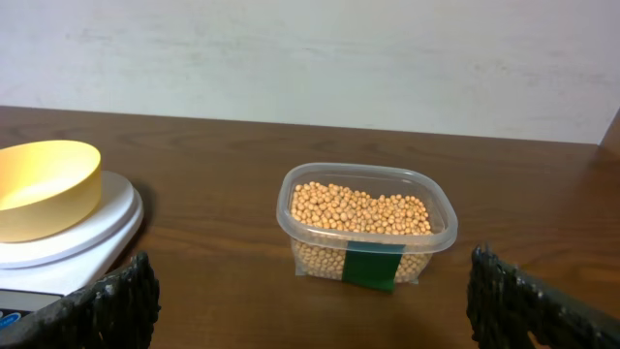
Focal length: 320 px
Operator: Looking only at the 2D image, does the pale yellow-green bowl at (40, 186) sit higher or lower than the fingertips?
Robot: In the 2D image, the pale yellow-green bowl at (40, 186) appears higher than the fingertips.
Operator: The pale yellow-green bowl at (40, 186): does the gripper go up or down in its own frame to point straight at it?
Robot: The gripper should go down.
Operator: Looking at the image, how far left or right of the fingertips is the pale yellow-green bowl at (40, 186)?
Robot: Around 28.1 centimeters left.
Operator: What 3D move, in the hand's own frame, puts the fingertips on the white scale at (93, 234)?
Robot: The gripper should go 19.9 centimeters left, 10.0 centimeters down and 16.5 centimeters forward.
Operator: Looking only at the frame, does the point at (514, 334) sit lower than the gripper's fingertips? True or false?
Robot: True.
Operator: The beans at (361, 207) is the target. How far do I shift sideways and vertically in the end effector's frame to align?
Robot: The alignment correction needed for the beans at (361, 207) in the gripper's own frame is 5.1 centimeters right and 8.4 centimeters down.
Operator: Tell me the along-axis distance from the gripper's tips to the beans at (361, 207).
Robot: Approx. 18.9 centimeters.
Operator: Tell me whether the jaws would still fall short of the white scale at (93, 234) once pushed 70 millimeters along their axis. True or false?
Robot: true
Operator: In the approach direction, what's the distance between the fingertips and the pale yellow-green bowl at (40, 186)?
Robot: Around 21.6 centimeters to go.
